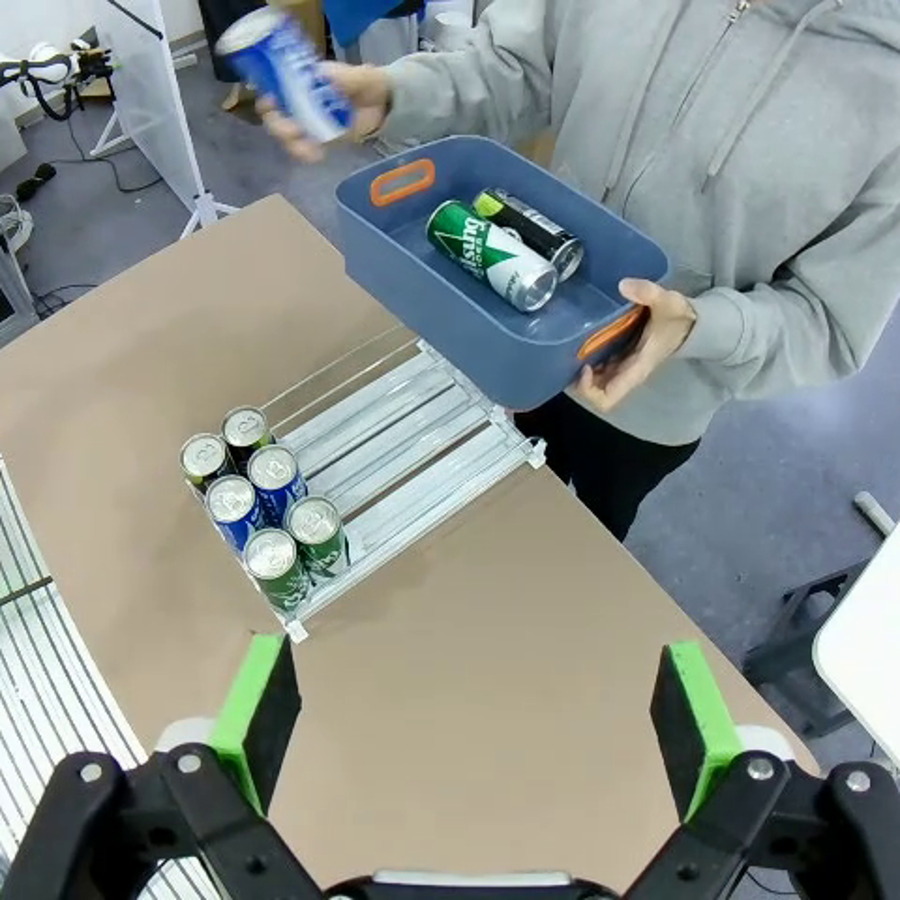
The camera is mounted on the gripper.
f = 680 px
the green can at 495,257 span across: 4.9 centimeters
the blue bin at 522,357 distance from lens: 51.2 centimeters
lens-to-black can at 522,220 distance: 61.1 centimeters
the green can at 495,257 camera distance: 59.4 centimeters
